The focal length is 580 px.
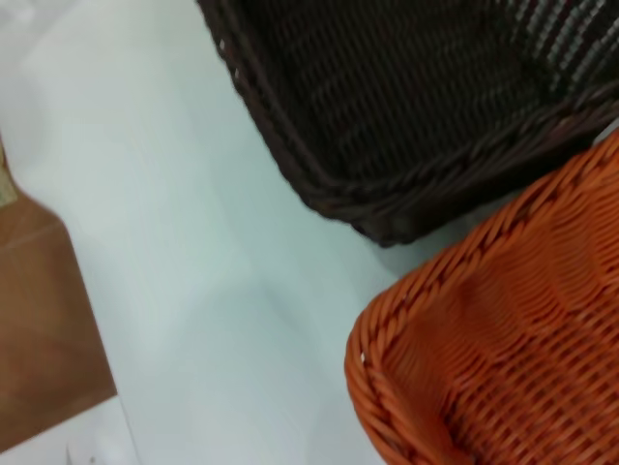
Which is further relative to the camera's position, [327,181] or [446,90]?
[446,90]

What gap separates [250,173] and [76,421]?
0.16 metres

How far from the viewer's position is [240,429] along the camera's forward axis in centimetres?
29.8

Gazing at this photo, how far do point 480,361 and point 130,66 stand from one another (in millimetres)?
289

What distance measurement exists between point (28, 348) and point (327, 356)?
0.546ft

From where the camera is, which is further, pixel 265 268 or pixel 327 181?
pixel 265 268

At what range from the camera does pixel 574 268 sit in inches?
11.11

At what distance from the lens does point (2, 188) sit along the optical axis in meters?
0.37

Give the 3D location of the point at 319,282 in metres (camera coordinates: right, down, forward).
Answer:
(0.002, 0.027, 0.321)

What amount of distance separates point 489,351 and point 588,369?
4.6 cm

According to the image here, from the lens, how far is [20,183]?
1.212 ft

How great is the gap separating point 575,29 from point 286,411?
0.26 meters

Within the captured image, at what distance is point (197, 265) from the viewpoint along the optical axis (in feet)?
1.09

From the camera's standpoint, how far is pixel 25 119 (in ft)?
1.27

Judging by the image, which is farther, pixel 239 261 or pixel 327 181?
pixel 239 261

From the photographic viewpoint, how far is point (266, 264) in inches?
12.92

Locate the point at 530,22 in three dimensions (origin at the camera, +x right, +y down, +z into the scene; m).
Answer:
(0.127, -0.125, 0.350)

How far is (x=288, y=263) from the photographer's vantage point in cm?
32.7

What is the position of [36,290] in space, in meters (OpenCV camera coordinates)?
(-0.161, 0.032, 0.340)

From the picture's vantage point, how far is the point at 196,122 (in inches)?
14.56

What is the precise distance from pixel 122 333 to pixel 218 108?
0.490ft
